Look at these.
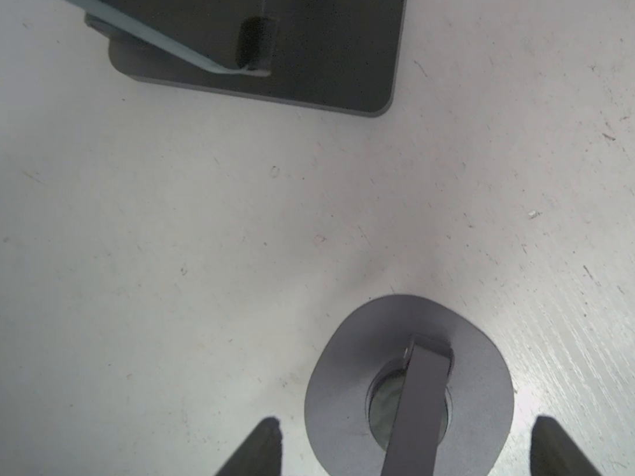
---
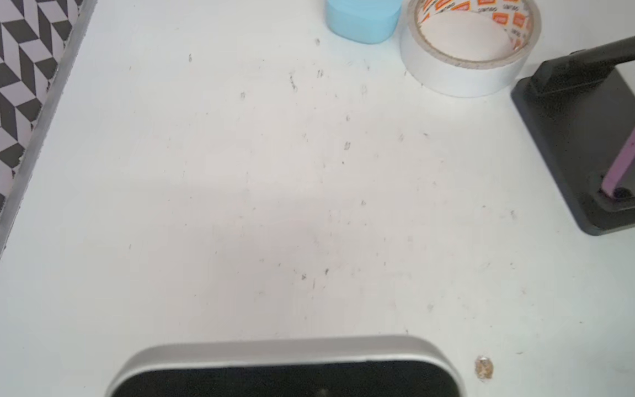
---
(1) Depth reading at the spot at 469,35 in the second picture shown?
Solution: Approx. 32.8 cm
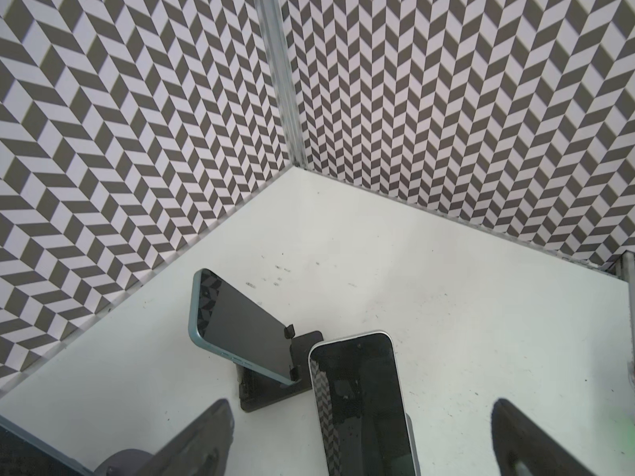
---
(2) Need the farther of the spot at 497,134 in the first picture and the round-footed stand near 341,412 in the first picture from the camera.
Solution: The round-footed stand near 341,412 in the first picture
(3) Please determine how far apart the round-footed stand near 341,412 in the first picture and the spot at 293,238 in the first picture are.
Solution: Approx. 7.2 cm
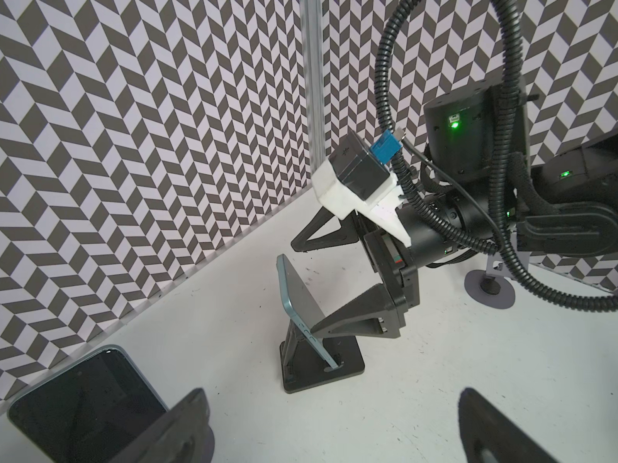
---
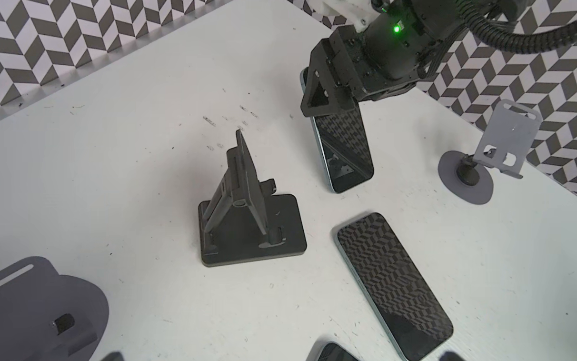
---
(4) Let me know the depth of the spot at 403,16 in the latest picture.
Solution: Approx. 26.6 cm
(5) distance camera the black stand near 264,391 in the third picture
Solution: Approx. 33.2 cm
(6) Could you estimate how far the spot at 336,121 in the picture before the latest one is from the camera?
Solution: Approx. 67.3 cm
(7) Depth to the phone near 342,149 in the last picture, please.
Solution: Approx. 38.7 cm
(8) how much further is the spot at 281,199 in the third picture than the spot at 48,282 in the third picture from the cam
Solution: Approx. 18.4 cm
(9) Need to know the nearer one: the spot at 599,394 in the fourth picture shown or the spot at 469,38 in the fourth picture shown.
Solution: The spot at 599,394 in the fourth picture shown
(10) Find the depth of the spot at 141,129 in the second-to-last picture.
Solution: Approx. 41.1 cm
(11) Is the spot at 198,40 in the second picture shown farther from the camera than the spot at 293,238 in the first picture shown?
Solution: Yes
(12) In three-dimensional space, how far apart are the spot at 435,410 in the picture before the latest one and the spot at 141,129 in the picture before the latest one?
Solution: Approx. 54.3 cm
